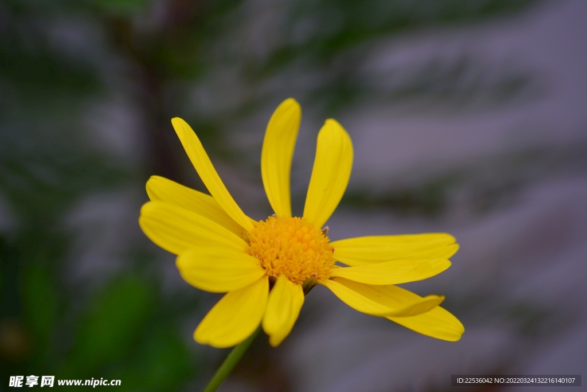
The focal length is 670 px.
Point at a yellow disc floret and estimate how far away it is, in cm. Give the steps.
Location: (292, 249)
Edges: (250, 233), (332, 264)
Apparent span = √((332 - 250)² + (264 - 233)²) = 88 px
True span ≈ 1.4 cm
Depth = focal length × true span / apparent span = 670 × 1.4 / 88 = 10.7 cm
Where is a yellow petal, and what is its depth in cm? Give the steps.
Location: (393, 248)
Edges: (335, 251), (457, 244)
Apparent span = √((457 - 335)² + (251 - 244)²) = 122 px
True span ≈ 2.2 cm
Depth = focal length × true span / apparent span = 670 × 2.2 / 122 = 12.1 cm
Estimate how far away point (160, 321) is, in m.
0.130
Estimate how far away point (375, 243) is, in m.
0.121
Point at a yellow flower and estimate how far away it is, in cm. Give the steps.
Location: (289, 244)
Edges: (148, 201), (461, 323)
Apparent span = √((461 - 148)² + (323 - 201)²) = 336 px
True span ≈ 5.4 cm
Depth = focal length × true span / apparent span = 670 × 5.4 / 336 = 10.8 cm
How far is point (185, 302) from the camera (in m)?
0.141
